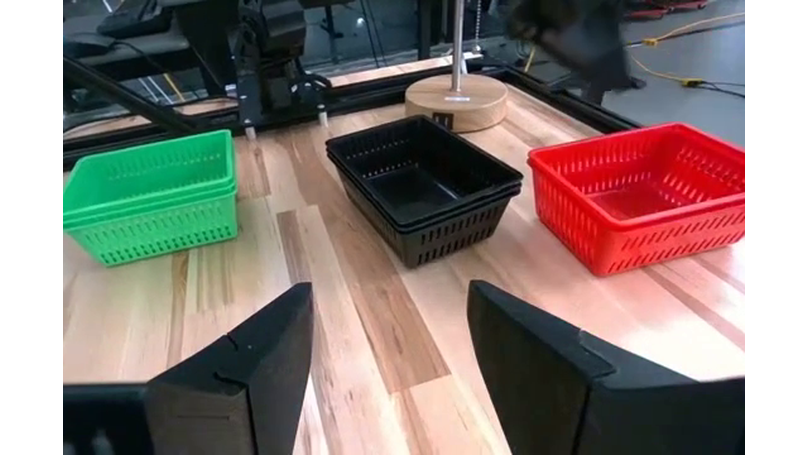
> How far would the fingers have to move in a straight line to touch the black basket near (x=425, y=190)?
0.318 metres
